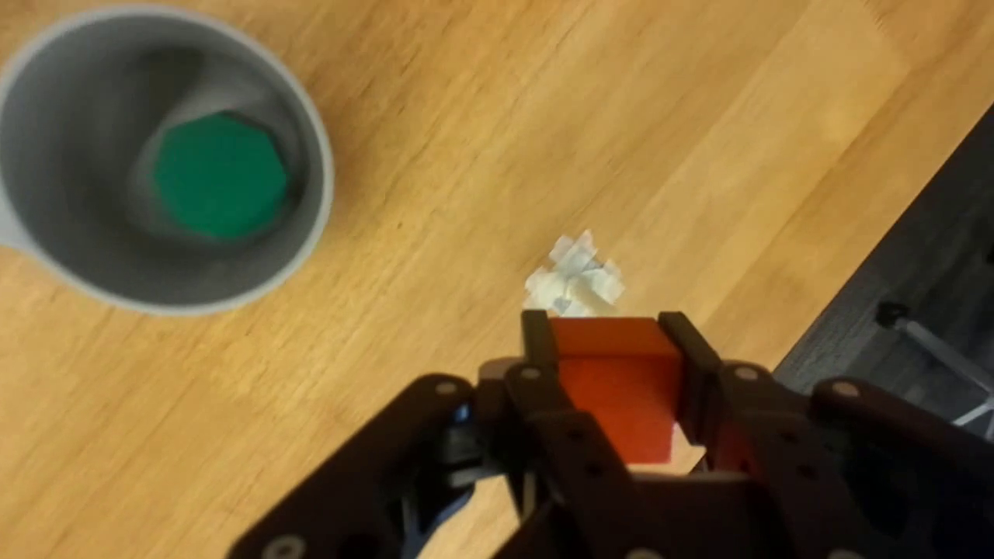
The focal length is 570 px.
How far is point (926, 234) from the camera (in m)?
1.384
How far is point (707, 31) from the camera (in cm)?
26.7
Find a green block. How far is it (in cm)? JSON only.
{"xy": [219, 165], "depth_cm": 17.9}
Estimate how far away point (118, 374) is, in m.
0.228
